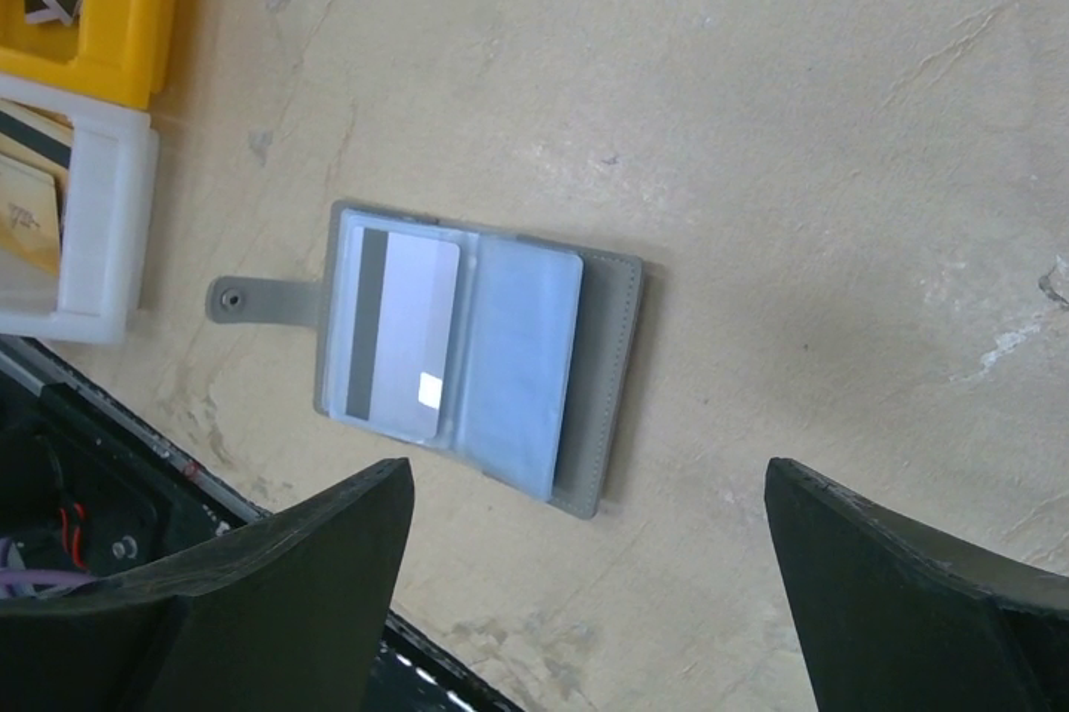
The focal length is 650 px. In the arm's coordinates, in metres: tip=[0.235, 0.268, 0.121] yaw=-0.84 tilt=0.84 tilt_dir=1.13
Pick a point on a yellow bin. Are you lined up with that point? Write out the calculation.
Yellow bin: at (98, 58)
Going straight down, the gripper lands at: (701, 418)
Gap right in the picture: about -0.268 m
Gap up in the picture: about 0.157 m
Picture right, in the arm's axes = (cos(yaw), sin(yaw)) = (cos(-0.84), sin(-0.84)) = (0.667, -0.745)
Picture up, in the arm's axes = (-sin(yaw), cos(yaw)) = (0.745, 0.667)
Move = gap right * picture right + gap up * picture up = -0.268 * (0.667, -0.745) + 0.157 * (0.745, 0.667) = (-0.062, 0.304) m
Goal = tip + move = (0.235, 0.268) + (-0.062, 0.304) = (0.173, 0.572) m
Distance to move = sqrt((-0.062)^2 + 0.304^2) = 0.310 m
Lined up (within 0.02 m)? 0.310 >= 0.02, so no
